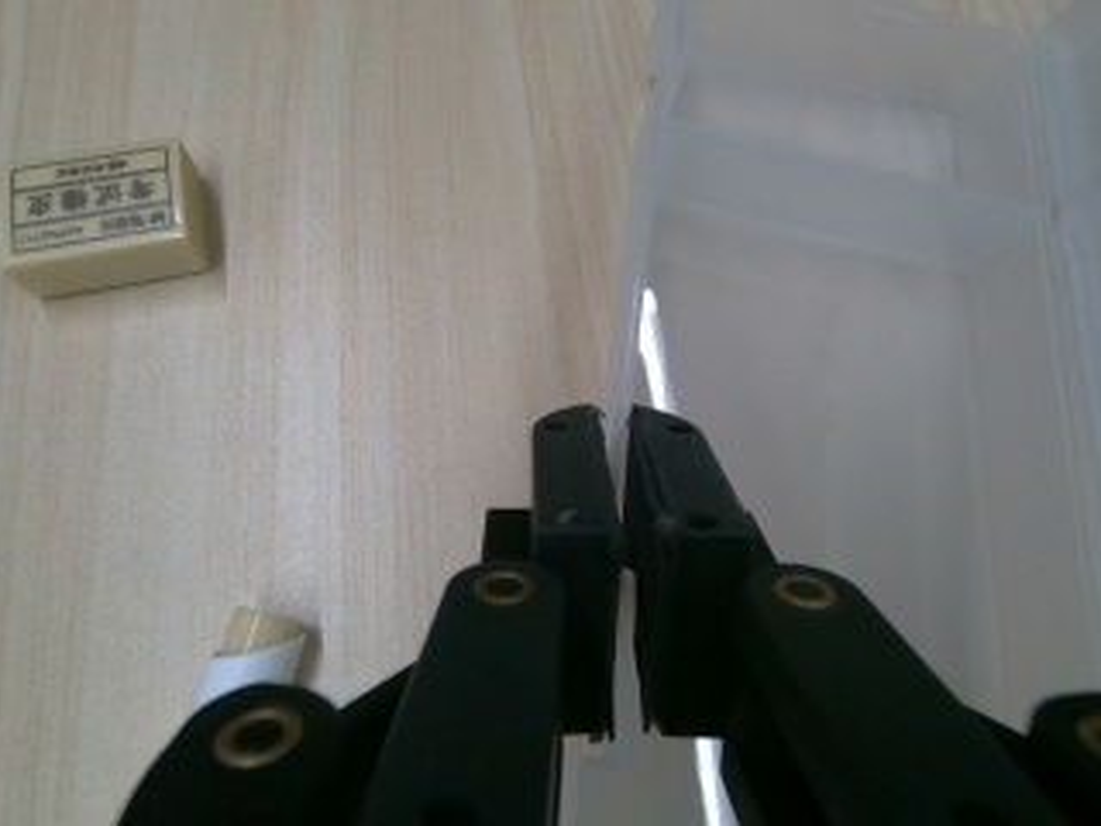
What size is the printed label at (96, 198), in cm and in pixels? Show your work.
Physical size: about 2.8 cm
Edge pixels: (11, 211), (171, 188)
Apparent size = sqrt((171 - 11)^2 + (211 - 188)^2) = 162 px
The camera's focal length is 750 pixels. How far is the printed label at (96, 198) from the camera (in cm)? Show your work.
Distance = focal length * physical size / apparent size = 750 * 2.8 / 162 = 13.0 cm
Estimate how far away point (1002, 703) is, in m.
0.113
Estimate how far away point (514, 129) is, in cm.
15.5
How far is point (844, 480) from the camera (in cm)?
13.3
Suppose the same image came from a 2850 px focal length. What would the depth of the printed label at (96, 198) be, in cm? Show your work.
Distance = focal length * physical size / apparent size = 2850 * 2.8 / 162 = 49.3 cm
